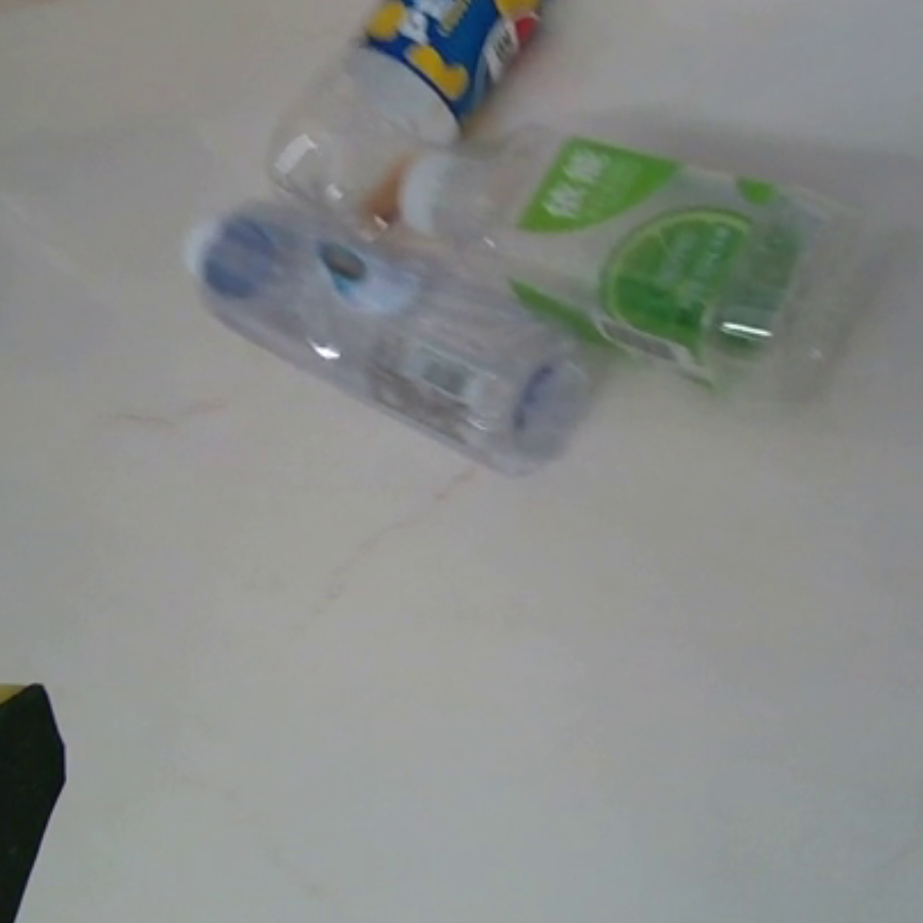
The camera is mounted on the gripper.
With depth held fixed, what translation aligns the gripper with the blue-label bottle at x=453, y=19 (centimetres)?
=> Shift 1.6 cm left and 5.2 cm up.
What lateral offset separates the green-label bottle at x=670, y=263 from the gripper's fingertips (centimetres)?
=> My estimate is 5.2 cm right.
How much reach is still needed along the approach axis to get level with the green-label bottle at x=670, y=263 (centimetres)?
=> I'd say 18.7 cm.
